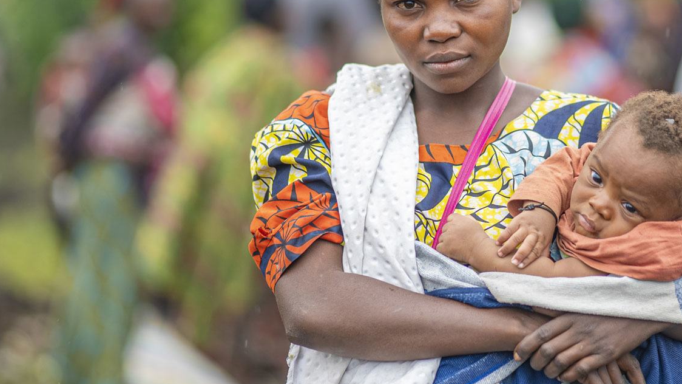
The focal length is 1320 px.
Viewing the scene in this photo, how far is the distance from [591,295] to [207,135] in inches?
204

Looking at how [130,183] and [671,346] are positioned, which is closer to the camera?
[671,346]

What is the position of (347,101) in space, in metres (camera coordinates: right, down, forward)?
(0.01, -0.15, 2.16)

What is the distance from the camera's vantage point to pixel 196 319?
720 centimetres

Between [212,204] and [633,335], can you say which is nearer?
[633,335]

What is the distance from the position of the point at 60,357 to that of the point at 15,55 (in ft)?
31.1

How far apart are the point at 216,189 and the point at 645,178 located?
5228 mm

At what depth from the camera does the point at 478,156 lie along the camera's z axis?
2085 mm

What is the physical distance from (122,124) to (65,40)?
17.9ft

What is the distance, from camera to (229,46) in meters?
7.16

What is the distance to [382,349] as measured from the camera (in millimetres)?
1985

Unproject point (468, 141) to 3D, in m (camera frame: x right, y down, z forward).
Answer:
(0.21, -0.08, 2.12)

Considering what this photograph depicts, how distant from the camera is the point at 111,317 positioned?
6.99 metres

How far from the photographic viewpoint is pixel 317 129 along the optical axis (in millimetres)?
2134

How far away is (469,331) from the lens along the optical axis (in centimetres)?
195

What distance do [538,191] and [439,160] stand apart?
7.8 inches

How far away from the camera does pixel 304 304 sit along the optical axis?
201 cm

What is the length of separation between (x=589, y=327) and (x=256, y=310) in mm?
5774

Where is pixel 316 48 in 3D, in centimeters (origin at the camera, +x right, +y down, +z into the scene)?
(-21, -125, 1155)

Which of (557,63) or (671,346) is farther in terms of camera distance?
(557,63)

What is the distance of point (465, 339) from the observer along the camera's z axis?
1.95 metres
